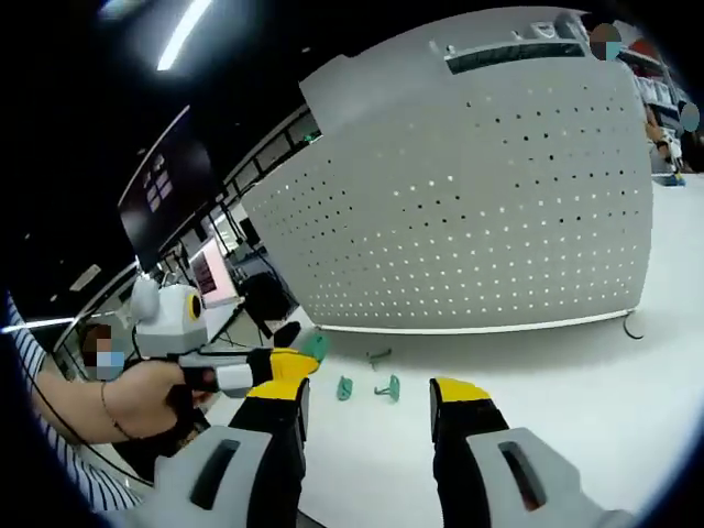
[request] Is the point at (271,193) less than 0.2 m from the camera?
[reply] no
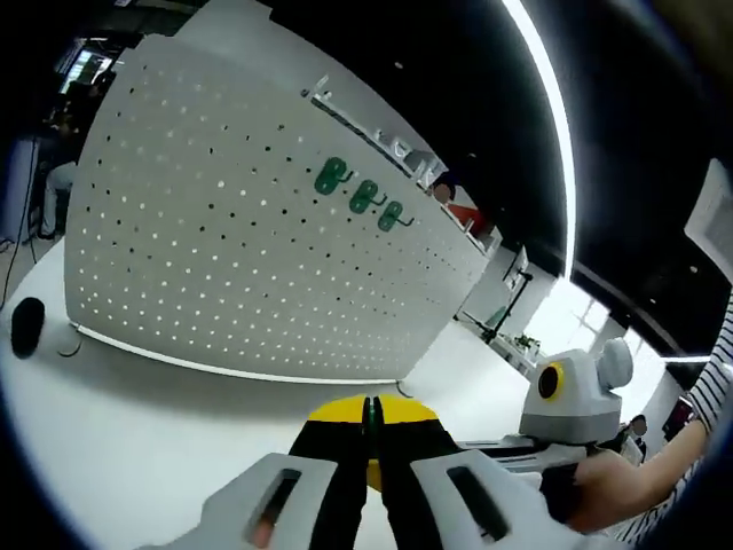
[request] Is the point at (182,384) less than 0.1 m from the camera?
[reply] no
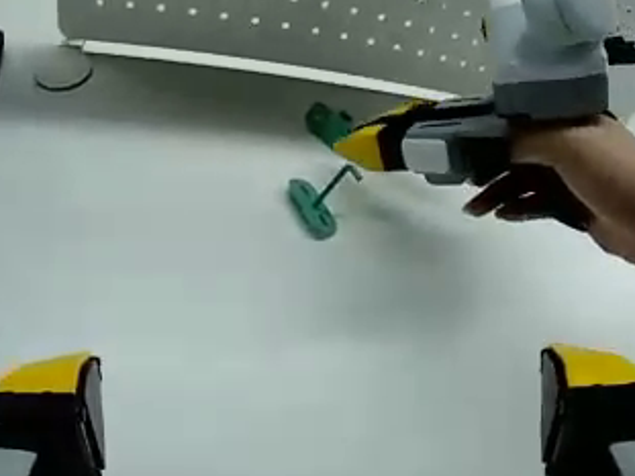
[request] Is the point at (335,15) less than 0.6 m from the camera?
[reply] yes
